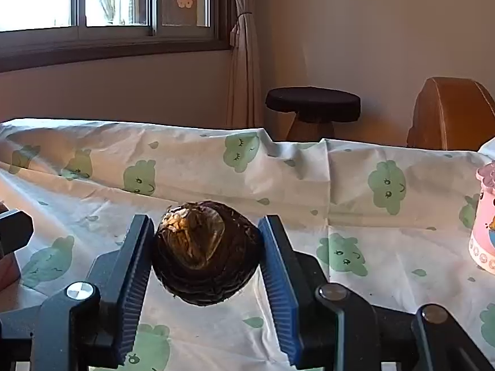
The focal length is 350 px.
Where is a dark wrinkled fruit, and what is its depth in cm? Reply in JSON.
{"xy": [206, 248], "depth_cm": 10.3}
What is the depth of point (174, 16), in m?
2.089
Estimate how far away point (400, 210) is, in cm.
32.1
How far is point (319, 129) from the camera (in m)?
2.039
